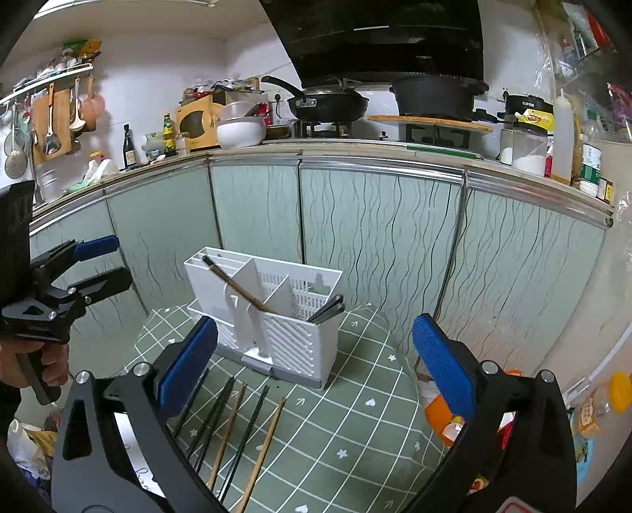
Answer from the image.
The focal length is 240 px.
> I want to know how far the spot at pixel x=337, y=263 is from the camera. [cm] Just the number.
73.6
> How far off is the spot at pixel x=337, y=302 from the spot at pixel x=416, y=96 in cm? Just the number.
72.5
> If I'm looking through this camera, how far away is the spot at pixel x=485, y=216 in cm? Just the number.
43.2
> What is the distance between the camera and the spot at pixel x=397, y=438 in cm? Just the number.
25.0
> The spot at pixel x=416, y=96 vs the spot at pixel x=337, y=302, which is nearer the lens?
spot at pixel x=337, y=302
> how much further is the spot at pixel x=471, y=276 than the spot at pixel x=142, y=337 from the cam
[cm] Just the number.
8.4
